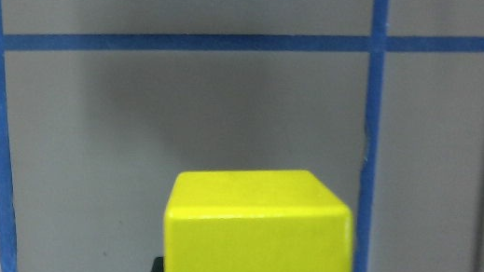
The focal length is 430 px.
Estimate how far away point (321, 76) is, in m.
0.289
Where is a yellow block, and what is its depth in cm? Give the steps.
Location: (257, 261)
Edge pixels: (165, 268), (351, 268)
Span in the image = 351 − 165 = 186 px
Physical span ≈ 4.8 cm
Depth = focal length × physical span ÷ span in the image = 430 × 4.8 ÷ 186 = 11.1 cm
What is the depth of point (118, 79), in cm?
28.2
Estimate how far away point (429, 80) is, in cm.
29.2
